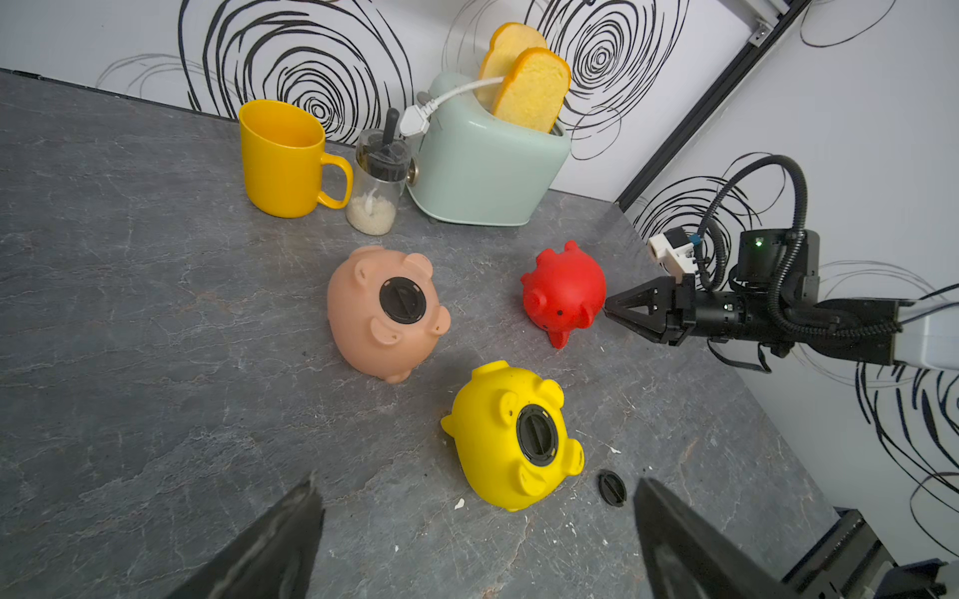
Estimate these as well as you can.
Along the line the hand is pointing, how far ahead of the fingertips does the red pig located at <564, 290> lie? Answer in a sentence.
The approach depth from the fingertips to the red pig located at <564, 290> is about 33.4 centimetres.

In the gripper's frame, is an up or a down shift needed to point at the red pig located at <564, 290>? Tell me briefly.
Move the gripper down.

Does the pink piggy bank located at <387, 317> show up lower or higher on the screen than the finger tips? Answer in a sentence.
The pink piggy bank located at <387, 317> is higher in the image.

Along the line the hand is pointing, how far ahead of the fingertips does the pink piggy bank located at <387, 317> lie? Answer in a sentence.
The approach depth from the fingertips to the pink piggy bank located at <387, 317> is about 18.8 centimetres.

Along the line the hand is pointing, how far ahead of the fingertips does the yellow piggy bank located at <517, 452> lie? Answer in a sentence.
The approach depth from the fingertips to the yellow piggy bank located at <517, 452> is about 12.4 centimetres.

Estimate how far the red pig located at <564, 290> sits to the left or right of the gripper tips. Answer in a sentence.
The horizontal offset in the image from the tool tip to the red pig located at <564, 290> is 11.5 centimetres right.

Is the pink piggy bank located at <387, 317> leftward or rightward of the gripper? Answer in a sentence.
The side of the gripper that the pink piggy bank located at <387, 317> is on is the left.

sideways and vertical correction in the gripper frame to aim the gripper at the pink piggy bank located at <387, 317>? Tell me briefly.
Go 7.5 centimetres left and 5.2 centimetres down.

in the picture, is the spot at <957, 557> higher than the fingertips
No.

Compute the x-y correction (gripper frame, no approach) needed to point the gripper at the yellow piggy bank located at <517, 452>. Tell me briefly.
Shift 3.3 centimetres right and 13.0 centimetres down.

